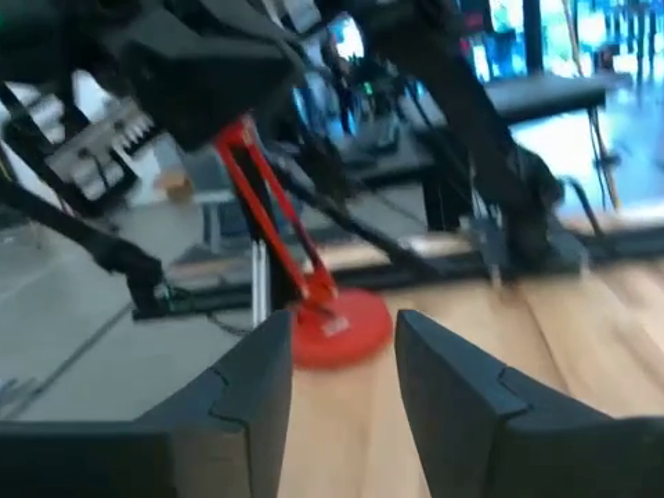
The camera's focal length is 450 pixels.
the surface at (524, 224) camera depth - 60.4 centimetres
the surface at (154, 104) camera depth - 18.7 centimetres
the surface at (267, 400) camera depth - 6.6 centimetres
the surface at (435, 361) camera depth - 8.3 centimetres
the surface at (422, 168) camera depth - 109.5 centimetres
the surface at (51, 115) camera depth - 18.8 centimetres
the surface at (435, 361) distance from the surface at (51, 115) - 19.2 centimetres
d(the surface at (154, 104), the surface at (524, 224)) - 53.1 centimetres
